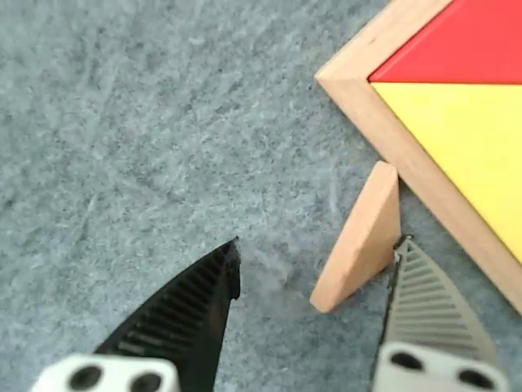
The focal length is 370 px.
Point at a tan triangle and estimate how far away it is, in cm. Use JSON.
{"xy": [363, 236], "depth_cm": 10.8}
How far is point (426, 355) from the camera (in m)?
0.072
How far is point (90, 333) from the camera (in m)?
0.146
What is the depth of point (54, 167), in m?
0.120
